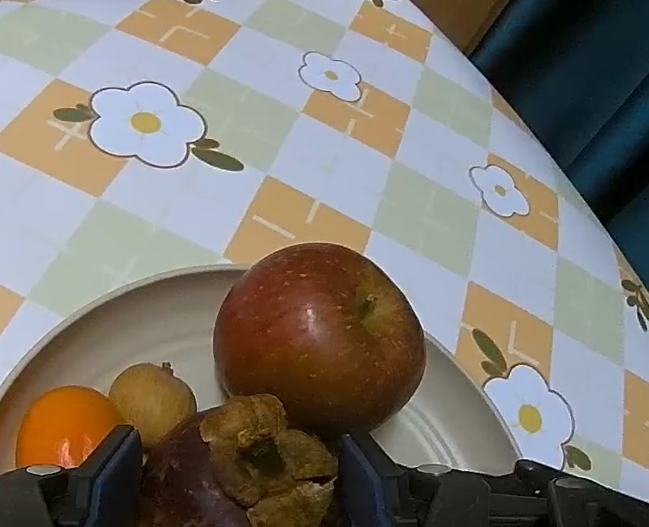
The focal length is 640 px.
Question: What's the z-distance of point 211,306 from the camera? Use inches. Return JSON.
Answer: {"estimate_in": 8.2}

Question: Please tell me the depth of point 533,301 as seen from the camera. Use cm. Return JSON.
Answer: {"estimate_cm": 31.5}

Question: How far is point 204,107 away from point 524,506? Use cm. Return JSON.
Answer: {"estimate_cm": 24.3}

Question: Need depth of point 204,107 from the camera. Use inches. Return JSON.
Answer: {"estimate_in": 11.5}

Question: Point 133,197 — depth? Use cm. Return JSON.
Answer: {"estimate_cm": 24.7}

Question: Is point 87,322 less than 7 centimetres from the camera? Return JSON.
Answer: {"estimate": false}

